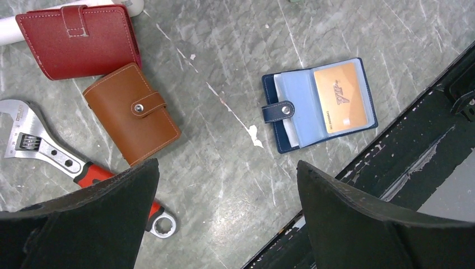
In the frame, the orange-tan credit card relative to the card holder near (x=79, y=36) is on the right.
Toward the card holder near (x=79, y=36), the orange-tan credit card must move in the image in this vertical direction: up.
